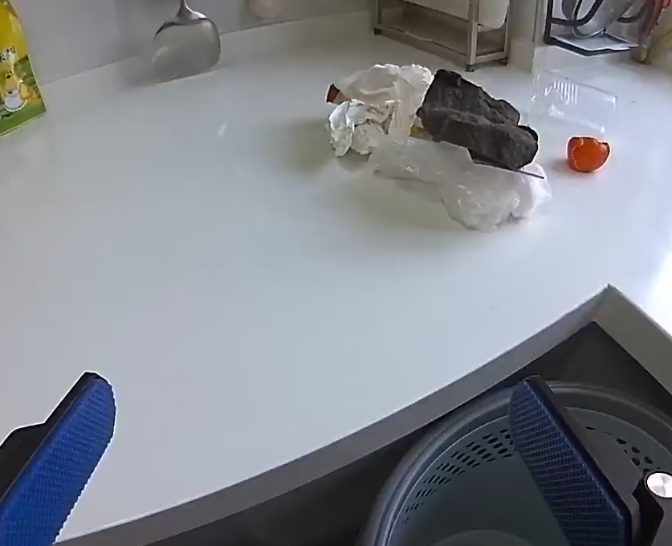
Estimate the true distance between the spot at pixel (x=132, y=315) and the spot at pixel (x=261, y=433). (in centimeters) about 12.3 cm
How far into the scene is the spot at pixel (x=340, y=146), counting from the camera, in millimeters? about 421 mm
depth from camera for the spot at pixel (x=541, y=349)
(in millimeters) about 308 mm
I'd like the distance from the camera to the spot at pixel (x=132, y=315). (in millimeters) about 299 mm
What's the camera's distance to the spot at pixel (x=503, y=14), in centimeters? about 53.4 cm
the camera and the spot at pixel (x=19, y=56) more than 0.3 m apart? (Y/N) Y
